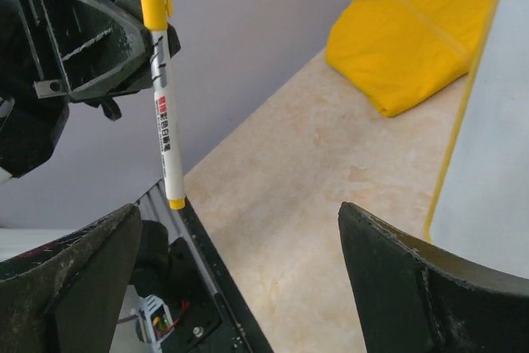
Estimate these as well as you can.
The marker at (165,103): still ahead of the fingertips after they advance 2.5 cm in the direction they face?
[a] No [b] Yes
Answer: b
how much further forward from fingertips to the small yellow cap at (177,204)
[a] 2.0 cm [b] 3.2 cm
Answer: b
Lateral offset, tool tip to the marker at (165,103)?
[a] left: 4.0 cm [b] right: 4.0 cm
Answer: a
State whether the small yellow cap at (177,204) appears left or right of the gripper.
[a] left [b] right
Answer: a
